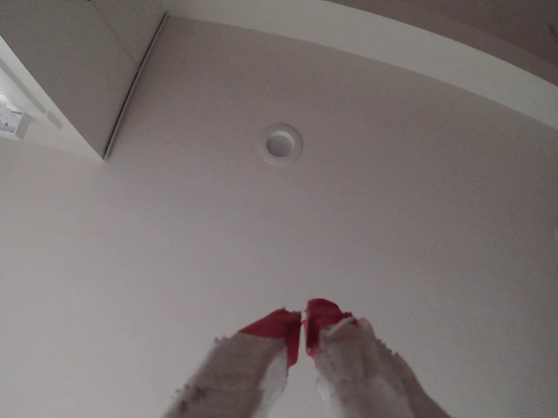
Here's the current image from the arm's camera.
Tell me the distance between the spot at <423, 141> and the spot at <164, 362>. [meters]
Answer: I get 0.479 m.
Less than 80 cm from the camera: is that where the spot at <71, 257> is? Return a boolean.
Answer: True
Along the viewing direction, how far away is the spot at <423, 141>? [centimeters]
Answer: About 66.8 cm.
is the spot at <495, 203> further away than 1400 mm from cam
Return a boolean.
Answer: False
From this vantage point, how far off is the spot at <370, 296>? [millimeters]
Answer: Estimated at 614 mm.
